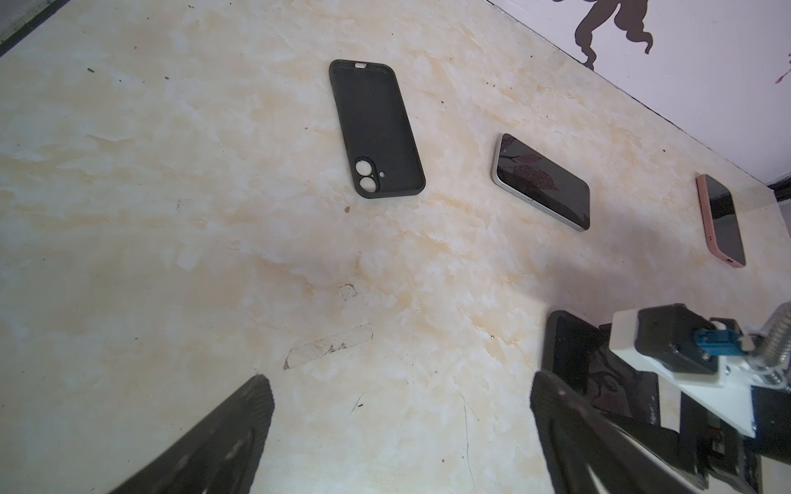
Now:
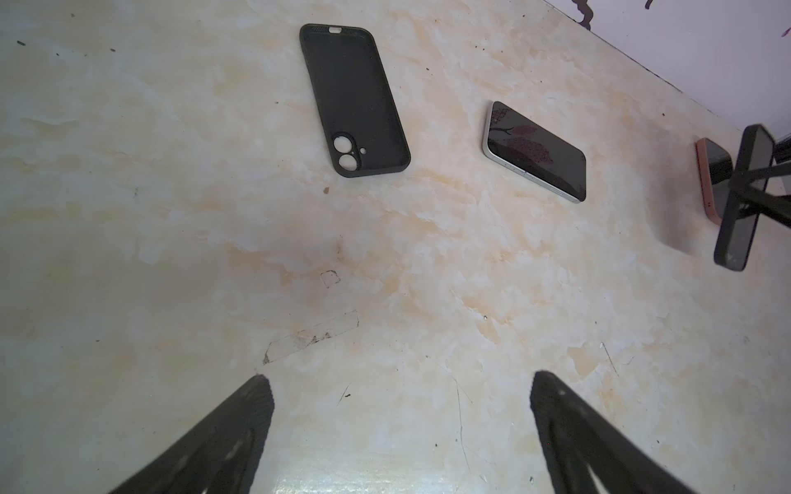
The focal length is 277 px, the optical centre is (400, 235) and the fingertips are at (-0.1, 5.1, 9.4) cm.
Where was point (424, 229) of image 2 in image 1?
[436, 250]
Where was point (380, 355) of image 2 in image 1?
[392, 368]
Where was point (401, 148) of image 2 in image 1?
[417, 173]
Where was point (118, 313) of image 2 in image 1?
[155, 314]
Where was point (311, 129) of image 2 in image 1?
[336, 153]
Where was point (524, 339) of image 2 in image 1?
[529, 360]
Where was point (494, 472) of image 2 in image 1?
[499, 492]
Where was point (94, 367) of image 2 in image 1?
[130, 363]
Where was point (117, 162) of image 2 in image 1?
[164, 176]
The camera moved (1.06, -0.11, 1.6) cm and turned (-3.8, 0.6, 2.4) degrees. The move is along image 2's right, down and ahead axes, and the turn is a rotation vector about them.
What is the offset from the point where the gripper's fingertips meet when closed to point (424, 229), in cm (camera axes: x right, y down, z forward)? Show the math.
In image 1: (436, 250)
Lens distortion: small
With the camera's turn undone = (436, 250) rotated by (3.8, -0.6, -2.4) degrees = (433, 230)
Disparity in x = 433 − 424 = 9 px, too small to triangulate
Estimated depth ≈ 25.6 cm
Right of the camera = (x − centre x) × depth / focal length = (424 − 400) × 25.6 / 277 = 2.2 cm
Down from the camera = (y − centre y) × depth / focal length = (229 − 235) × 25.6 / 277 = -0.6 cm
Offset = (right, down, depth) − fingertips = (2.2, -0.6, 25.6) − (-0.1, 5.1, 9.4) = (2.3, -5.7, 16.2) cm
Between the fingers? no
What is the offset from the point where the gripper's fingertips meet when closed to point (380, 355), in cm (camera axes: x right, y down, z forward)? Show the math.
In image 1: (392, 368)
Lens distortion: small
With the camera's turn undone = (392, 368) rotated by (3.8, -0.6, -2.4) degrees = (394, 346)
Disparity in x = 394 − 380 = 14 px
Pixels from centre = 394 − 400 = -6 px
Depth = (focal length × move right − pixels from centre × move ahead) / disparity = (277 × 1.06 − (-6) × 1.6) / 14 = (293.62 − (-9.6)) / 14 = 303.22 / 14 = 21.7 cm
Right of the camera ≈ -1.5 cm
Down from the camera ≈ 8.8 cm
Offset = (right, down, depth) − fingertips = (-1.5, 8.8, 21.7) − (-0.1, 5.1, 9.4) = (-1.4, 3.7, 12.3) cm
Between the fingers? no
